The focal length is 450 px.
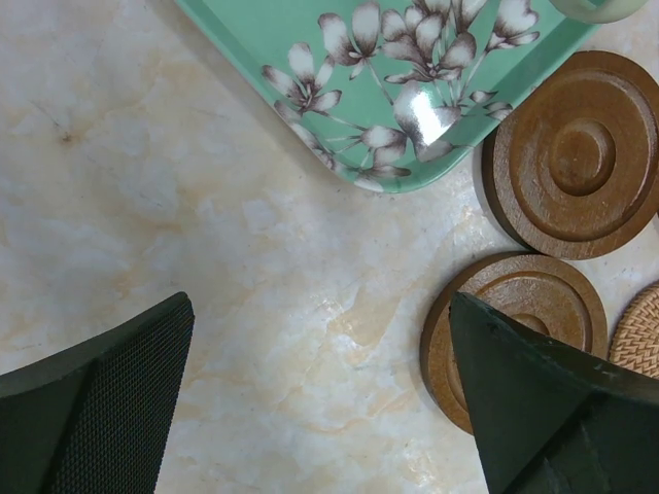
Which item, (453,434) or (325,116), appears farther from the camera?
(453,434)

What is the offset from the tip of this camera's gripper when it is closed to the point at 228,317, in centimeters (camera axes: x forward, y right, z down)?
(7.8, -4.9, 1.7)

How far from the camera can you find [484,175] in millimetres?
237

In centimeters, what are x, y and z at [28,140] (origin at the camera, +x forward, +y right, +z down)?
(19.7, -13.7, -4.8)

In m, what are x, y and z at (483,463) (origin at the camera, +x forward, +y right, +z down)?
(0.121, 0.042, 0.059)

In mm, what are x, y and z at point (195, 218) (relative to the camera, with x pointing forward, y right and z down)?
(216, -66, -14)

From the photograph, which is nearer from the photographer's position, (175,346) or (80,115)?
(175,346)

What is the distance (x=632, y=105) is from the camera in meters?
0.239

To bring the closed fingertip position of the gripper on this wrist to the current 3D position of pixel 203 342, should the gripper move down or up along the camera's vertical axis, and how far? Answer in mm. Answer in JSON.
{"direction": "down", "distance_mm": 30}

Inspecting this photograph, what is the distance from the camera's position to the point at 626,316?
26.7 cm

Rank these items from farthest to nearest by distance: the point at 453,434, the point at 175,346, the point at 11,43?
the point at 453,434 > the point at 11,43 > the point at 175,346

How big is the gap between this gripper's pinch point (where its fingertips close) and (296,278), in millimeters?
82

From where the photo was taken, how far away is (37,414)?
6.6 cm

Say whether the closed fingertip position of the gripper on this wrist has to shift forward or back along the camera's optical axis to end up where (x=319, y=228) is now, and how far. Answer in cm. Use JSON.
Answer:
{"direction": "forward", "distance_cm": 7.9}

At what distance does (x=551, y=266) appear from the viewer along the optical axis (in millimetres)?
246

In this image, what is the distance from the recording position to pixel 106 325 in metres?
0.216

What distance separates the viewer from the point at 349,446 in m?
0.251

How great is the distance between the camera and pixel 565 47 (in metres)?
0.221

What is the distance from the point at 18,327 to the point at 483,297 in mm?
236

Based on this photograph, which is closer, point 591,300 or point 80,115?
point 80,115

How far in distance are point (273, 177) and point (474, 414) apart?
142 millimetres

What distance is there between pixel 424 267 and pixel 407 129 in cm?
7.3

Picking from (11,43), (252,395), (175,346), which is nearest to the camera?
(175,346)

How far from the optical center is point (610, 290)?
266mm

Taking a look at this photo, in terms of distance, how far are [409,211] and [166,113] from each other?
130 millimetres

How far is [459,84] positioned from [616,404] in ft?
0.627

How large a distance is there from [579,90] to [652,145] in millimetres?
56
